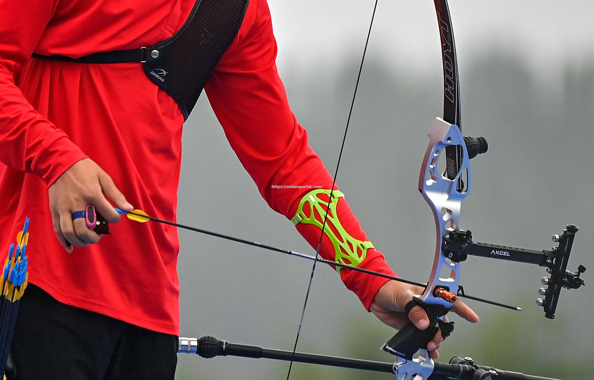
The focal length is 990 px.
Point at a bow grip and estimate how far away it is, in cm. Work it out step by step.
Location: (416, 335)
Edge pixels: (392, 354), (446, 307)
Span in pixels = sqrt((446 - 392)^2 + (354 - 307)^2) = 72 px
Physical span ≈ 12.3 cm
Depth = focal length * physical span / span in pixels = 990 * 12.3 / 72 = 169.1 cm
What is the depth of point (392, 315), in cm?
181.5
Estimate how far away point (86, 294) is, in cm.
158.0
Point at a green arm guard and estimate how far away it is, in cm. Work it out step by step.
Location: (332, 226)
Edge pixels: (305, 194), (360, 263)
Span in pixels = sqrt((360 - 305)^2 + (263 - 194)^2) = 88 px
Physical span ≈ 16.8 cm
Depth = focal length * physical span / span in pixels = 990 * 16.8 / 88 = 189.0 cm
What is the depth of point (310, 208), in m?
1.901
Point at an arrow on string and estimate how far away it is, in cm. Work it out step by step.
Location: (144, 220)
Edge pixels: (117, 211), (518, 309)
Span in pixels = sqrt((518 - 117)^2 + (309 - 211)^2) = 413 px
Physical span ≈ 63.1 cm
Depth = focal length * physical span / span in pixels = 990 * 63.1 / 413 = 151.3 cm
